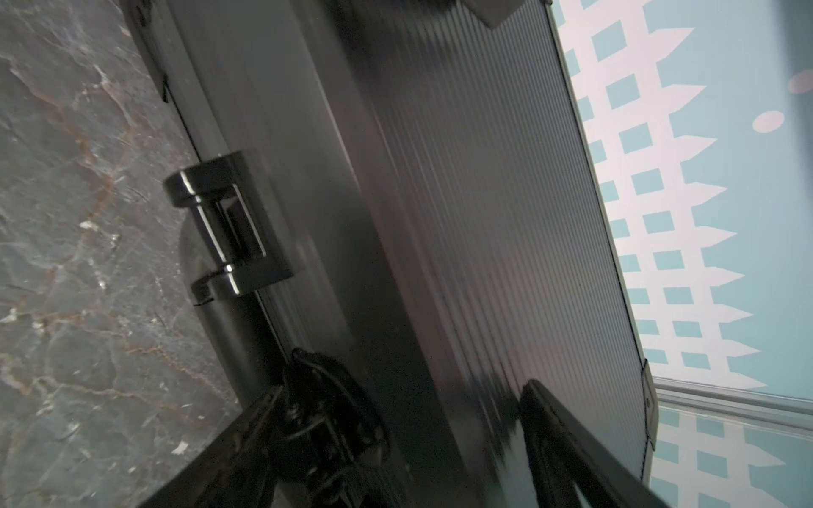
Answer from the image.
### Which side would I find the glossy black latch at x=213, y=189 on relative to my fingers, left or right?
left

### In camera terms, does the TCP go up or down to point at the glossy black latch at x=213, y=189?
up

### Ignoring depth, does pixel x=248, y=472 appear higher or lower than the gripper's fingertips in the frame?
lower

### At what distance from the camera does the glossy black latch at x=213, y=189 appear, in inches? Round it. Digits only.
3

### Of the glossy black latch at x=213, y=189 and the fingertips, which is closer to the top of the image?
the glossy black latch at x=213, y=189

